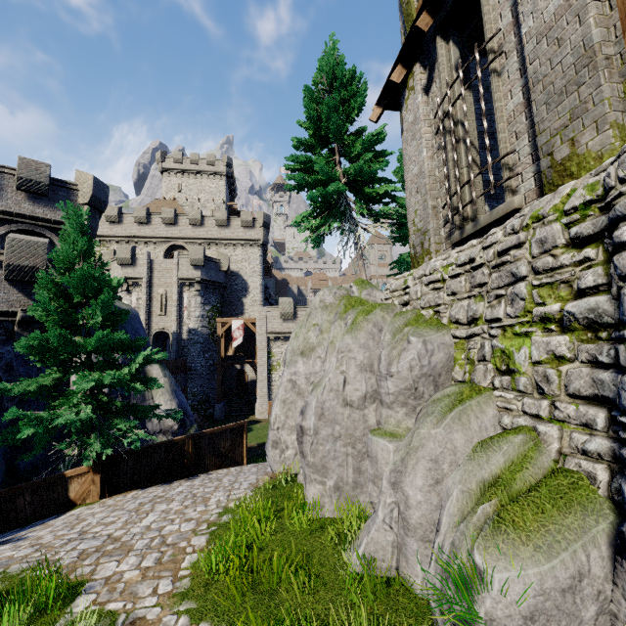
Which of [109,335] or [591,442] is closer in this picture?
[591,442]

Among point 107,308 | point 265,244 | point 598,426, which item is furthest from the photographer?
point 265,244

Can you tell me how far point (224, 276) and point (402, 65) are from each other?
98.3 ft

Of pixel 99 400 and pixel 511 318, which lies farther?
pixel 99 400

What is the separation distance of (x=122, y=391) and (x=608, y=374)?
17.7 metres

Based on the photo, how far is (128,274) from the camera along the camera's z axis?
31.6 metres

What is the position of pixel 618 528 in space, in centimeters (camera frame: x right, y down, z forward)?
(243, 171, 248)

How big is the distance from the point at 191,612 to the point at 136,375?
948 cm

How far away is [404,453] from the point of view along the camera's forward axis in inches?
181

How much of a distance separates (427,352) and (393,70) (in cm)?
810

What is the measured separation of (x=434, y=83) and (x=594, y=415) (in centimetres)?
795

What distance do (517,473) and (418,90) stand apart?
28.5 ft

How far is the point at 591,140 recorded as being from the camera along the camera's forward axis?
3852 mm

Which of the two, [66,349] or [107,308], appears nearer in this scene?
[66,349]

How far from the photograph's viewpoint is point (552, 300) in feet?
12.6

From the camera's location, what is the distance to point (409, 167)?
8.45 meters

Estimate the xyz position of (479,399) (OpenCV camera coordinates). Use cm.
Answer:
(241, 125, 452)

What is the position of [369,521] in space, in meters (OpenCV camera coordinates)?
(0.83, 3.09, 4.63)

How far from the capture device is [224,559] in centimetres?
459

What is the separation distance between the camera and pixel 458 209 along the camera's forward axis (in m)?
6.29

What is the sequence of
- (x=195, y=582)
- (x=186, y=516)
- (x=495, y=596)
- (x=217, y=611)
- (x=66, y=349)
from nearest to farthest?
(x=495, y=596), (x=217, y=611), (x=195, y=582), (x=186, y=516), (x=66, y=349)

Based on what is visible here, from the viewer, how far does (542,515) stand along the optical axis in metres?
2.92

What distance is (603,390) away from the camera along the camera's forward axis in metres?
3.04
